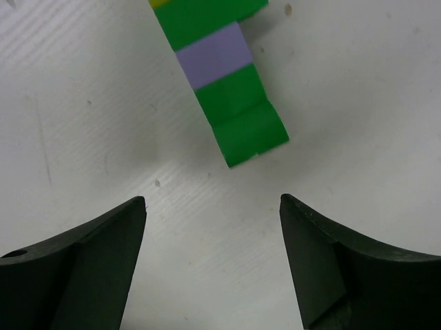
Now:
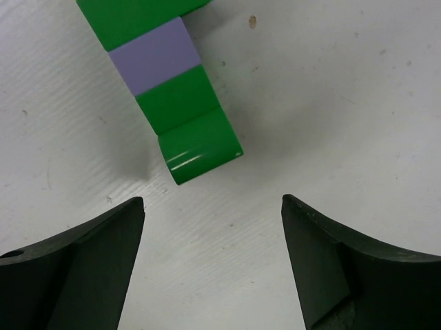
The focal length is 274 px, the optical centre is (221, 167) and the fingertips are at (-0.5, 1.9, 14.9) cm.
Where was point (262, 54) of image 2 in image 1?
[298, 40]
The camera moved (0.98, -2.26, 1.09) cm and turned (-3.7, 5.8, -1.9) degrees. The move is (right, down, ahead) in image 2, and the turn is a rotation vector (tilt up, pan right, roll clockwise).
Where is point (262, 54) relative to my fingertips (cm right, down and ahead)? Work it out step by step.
Match in image 1: (298, 40)
Lens distortion: small
Without the rotation = (298, 40) rotated by (3.7, -5.8, 1.9) degrees = (275, 23)
Disparity in y = 23 - 54 = -31 px
Pixels from centre = 23 - 167 = -144 px
Depth = (focal length · move down - pixels from centre · move ahead) / disparity = (274 · (-2.26) - (-144) · 1.09) / (-31) = (-619.24 - (-156.96)) / (-31) = -462.28 / (-31) = 14.9 cm
Right of the camera = (x - centre x) · depth / focal length = (262 - 221) · 14.9 / 274 = 2.2 cm
Down from the camera = (y - centre y) · depth / focal length = (54 - 167) · 14.9 / 274 = -6.1 cm
From the fingertips = (right, down, depth) - fingertips = (2.2, -6.1, 14.9) - (-0.5, 1.9, 14.9) = (2.7, -8.0, 0.0) cm
Between the fingers? no
